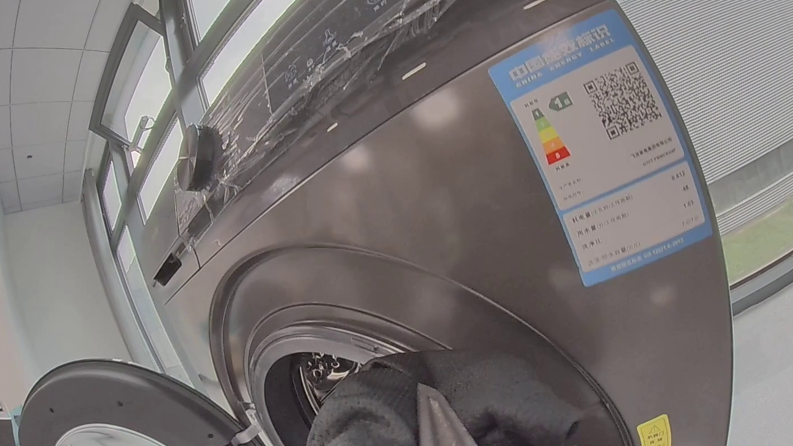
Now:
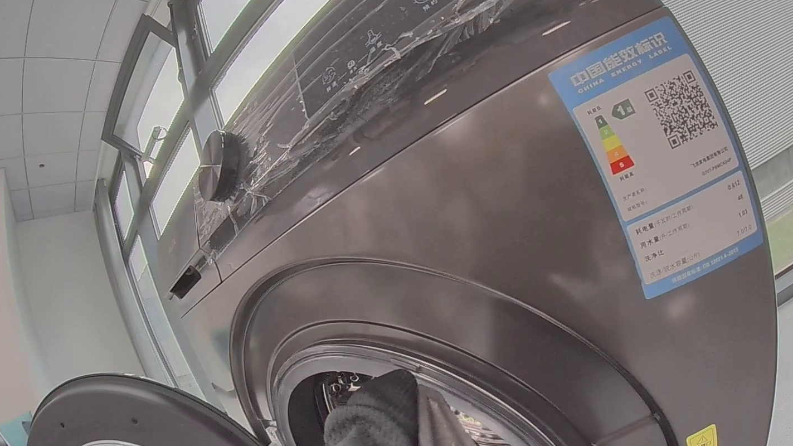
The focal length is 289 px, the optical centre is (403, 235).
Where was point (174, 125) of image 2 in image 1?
[161, 115]
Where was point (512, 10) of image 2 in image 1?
[455, 8]
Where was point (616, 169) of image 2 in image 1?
[551, 160]
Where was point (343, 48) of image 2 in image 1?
[304, 47]
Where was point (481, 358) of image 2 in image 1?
[437, 341]
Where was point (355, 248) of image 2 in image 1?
[316, 235]
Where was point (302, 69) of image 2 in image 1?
[269, 66]
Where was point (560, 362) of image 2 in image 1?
[506, 345]
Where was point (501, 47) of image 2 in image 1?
[444, 44]
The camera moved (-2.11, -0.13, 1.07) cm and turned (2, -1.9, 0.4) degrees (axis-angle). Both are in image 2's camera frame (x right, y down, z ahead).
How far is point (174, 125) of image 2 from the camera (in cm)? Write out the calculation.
Match in image 1: (161, 115)
Lens distortion: too large to triangulate
Depth ~ 160.5 cm
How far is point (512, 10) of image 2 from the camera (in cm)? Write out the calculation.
Match in image 1: (455, 8)
Lens distortion: too large to triangulate
Depth ~ 10.5 cm
